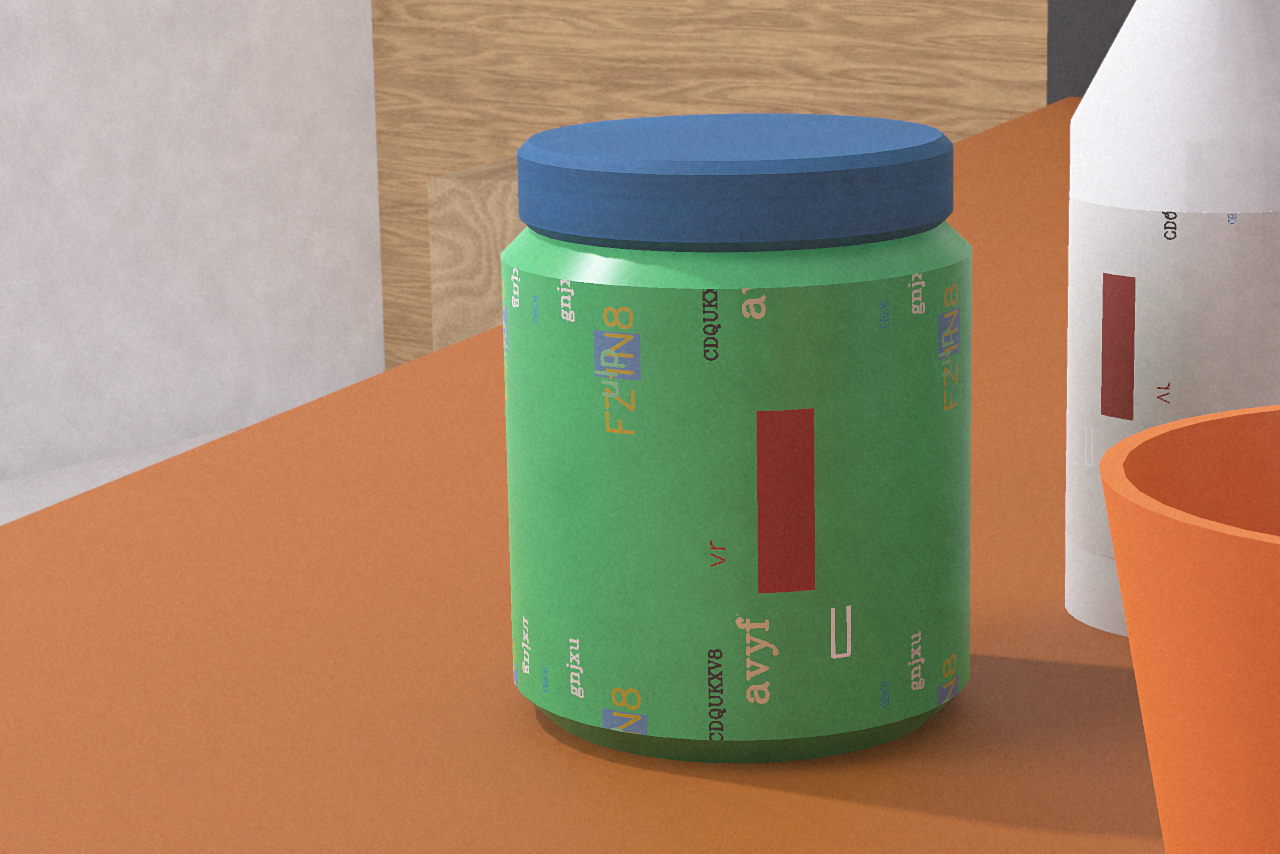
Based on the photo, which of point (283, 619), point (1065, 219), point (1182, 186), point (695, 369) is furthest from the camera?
point (1065, 219)

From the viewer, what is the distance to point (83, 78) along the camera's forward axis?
13.990 ft

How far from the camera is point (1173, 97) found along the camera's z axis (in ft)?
1.772

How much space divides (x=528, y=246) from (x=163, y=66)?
3970 mm

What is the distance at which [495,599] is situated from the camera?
597 millimetres

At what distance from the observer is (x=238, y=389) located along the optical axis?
4.566 meters

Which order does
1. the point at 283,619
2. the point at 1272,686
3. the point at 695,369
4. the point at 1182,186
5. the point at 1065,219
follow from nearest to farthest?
the point at 1272,686, the point at 695,369, the point at 1182,186, the point at 283,619, the point at 1065,219

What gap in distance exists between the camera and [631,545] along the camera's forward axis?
1.588 ft

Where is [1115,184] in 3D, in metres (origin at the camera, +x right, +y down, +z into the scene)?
(0.089, -0.045, 0.547)

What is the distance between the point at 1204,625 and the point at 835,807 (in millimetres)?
135

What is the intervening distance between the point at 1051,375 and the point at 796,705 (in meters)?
0.346

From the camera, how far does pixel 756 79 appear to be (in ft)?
13.710

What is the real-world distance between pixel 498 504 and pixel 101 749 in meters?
0.185

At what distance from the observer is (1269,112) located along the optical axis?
0.537m

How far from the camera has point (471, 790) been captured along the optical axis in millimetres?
482

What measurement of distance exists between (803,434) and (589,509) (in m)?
0.039

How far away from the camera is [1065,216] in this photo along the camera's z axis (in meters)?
1.117

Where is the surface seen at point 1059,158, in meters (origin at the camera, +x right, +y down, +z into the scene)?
(0.186, -0.119, 1.292)

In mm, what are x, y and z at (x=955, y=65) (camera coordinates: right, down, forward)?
(426, -488, 3947)

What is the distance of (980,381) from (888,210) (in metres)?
0.334

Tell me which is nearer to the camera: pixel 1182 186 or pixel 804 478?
pixel 804 478

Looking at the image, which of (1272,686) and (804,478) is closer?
(1272,686)

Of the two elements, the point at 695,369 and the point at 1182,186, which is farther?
the point at 1182,186
